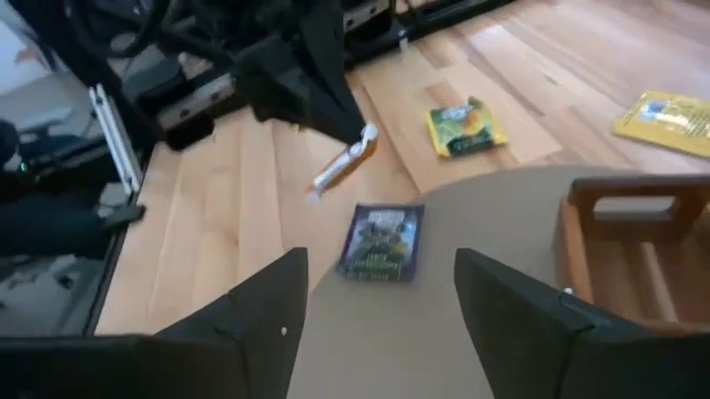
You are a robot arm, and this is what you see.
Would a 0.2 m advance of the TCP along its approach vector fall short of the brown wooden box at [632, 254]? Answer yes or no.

no

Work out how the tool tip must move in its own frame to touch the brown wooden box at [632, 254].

17.2 cm right; 5.9 cm down; 11.1 cm forward

